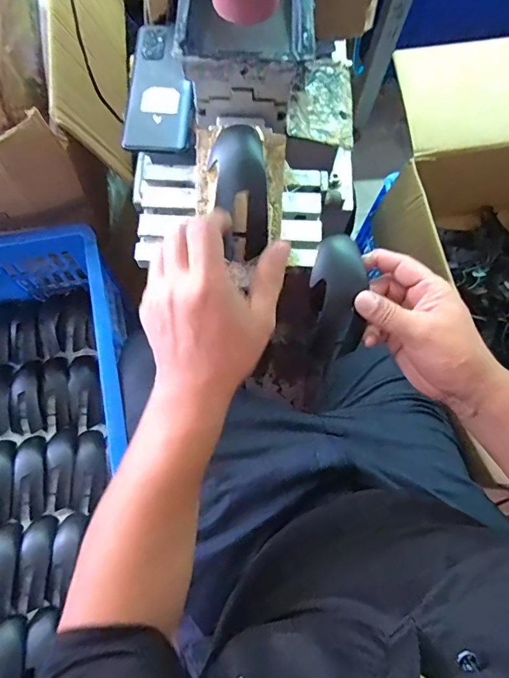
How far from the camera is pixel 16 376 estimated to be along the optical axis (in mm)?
686

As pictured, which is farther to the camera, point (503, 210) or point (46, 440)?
point (503, 210)

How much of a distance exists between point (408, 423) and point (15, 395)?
58.5 centimetres

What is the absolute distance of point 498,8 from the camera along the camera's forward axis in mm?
1241

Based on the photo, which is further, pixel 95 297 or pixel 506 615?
pixel 95 297

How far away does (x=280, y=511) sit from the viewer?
494 millimetres

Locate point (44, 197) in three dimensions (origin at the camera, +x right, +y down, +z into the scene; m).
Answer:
(-0.295, -0.199, 0.601)

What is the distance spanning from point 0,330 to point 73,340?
0.388ft

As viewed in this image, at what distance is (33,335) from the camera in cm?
72.2

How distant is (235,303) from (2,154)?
0.372 m

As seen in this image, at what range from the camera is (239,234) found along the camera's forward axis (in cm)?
39.2

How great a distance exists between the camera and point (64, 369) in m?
0.696

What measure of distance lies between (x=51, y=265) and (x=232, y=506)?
18.61 inches

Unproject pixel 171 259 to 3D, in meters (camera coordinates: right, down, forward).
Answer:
(-0.063, -0.060, 0.324)

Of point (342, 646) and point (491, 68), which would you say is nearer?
point (342, 646)

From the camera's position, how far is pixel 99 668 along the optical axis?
0.281 m

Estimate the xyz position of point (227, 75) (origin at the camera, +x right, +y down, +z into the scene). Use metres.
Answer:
(-0.025, -0.240, 0.389)

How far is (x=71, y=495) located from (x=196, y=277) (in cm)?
49.8

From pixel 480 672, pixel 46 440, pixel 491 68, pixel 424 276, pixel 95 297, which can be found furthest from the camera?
pixel 491 68

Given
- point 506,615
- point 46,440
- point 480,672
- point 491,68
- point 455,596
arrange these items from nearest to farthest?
point 480,672
point 506,615
point 455,596
point 46,440
point 491,68

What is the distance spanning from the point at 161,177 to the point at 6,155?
185 mm

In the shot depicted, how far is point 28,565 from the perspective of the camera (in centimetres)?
58.0

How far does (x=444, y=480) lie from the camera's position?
54.2 cm
